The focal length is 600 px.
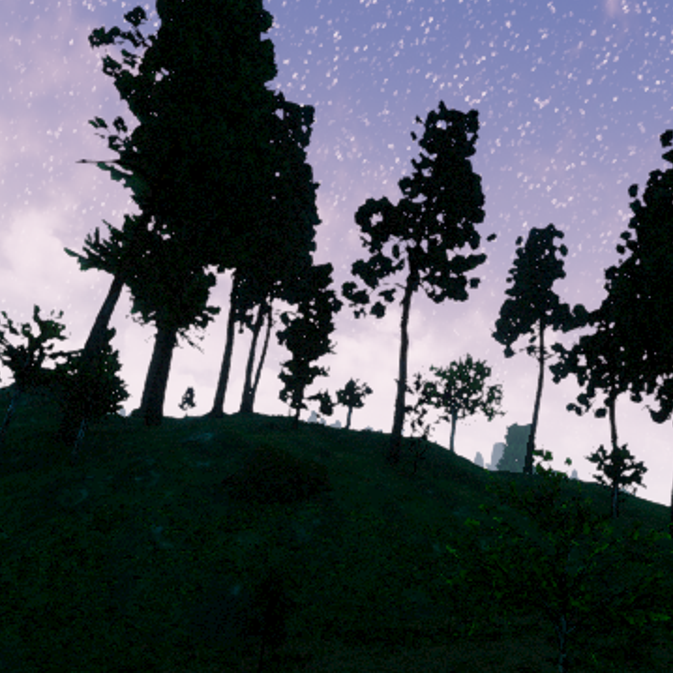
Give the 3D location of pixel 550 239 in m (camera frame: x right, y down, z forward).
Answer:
(26.88, -12.28, 72.27)

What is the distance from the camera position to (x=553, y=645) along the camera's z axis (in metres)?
25.2

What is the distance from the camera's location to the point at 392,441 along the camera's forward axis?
51.3 meters

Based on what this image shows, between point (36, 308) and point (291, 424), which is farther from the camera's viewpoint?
point (291, 424)

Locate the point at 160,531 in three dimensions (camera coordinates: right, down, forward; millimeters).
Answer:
(-9225, 10352, 33662)

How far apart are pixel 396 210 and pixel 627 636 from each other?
37948 mm

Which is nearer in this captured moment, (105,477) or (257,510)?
(257,510)

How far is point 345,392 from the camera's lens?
63.4 m

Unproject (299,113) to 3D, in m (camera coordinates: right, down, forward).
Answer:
(-4.03, -25.58, 68.50)

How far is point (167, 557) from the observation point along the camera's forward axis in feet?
104

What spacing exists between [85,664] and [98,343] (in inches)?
1199

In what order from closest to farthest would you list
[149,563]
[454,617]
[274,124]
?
[454,617], [149,563], [274,124]

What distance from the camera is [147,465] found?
41441 mm

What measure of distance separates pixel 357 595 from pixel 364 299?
29604 millimetres

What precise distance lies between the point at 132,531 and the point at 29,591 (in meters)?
5.88

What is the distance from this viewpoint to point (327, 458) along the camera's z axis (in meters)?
47.8

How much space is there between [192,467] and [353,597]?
54.2 feet

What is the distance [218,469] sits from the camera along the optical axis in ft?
138

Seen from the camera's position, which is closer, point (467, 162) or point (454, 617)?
point (454, 617)

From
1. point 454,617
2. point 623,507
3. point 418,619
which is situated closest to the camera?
point 454,617

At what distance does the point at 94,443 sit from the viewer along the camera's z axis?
48988mm

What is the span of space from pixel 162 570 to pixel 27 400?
41.4m

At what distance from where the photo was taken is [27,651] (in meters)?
24.6
